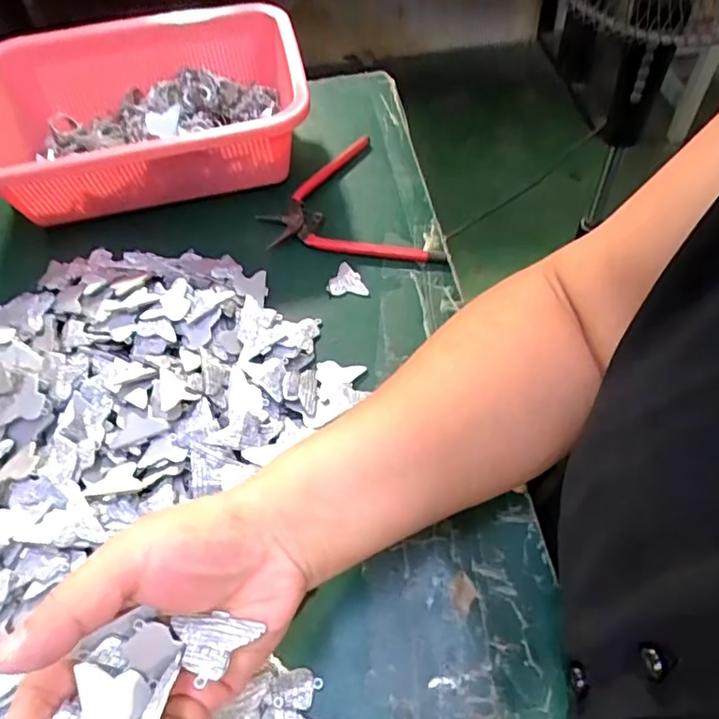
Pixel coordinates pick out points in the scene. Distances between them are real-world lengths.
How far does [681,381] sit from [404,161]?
1.138ft

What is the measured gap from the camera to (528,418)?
28.5cm

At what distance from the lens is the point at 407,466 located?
26.0cm

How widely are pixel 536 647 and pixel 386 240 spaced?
0.963 ft

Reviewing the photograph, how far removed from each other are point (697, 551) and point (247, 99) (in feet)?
1.46

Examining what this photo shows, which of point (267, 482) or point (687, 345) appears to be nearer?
point (687, 345)

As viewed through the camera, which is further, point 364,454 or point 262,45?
point 262,45

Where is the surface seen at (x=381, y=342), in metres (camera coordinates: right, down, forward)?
(0.015, -0.011, 0.384)

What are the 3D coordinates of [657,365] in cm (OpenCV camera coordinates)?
(11.2, 0.2, 21.8)

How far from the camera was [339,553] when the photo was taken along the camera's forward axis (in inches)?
9.91

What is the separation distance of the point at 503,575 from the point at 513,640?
0.03 m

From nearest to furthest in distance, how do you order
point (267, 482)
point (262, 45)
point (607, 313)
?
1. point (267, 482)
2. point (607, 313)
3. point (262, 45)

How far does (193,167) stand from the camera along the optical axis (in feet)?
1.43

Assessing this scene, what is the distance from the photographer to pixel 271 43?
0.49 metres

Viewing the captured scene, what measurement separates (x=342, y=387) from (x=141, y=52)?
0.36 metres

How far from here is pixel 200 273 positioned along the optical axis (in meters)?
0.42

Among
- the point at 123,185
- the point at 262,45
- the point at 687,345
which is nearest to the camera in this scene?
the point at 687,345

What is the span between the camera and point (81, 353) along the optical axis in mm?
376

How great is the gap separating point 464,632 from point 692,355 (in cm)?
16.6

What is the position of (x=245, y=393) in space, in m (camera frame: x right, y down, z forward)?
(-0.068, 0.020, 0.348)

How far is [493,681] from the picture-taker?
26.3 cm

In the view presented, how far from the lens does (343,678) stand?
27.1 cm

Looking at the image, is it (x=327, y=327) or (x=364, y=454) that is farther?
(x=327, y=327)
